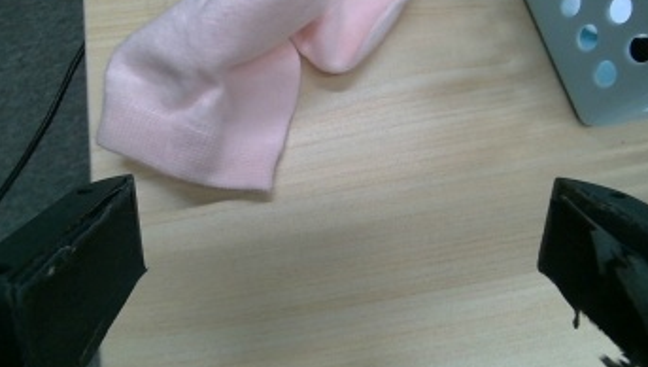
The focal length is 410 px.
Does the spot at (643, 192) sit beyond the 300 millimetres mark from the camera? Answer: No
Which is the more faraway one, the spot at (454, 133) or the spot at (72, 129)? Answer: The spot at (72, 129)
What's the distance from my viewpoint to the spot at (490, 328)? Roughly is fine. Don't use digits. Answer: One hundred forty-seven millimetres
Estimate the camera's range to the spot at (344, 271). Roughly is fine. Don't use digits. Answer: One hundred forty-seven millimetres
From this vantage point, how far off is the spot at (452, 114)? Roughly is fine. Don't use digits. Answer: One hundred sixty-six millimetres
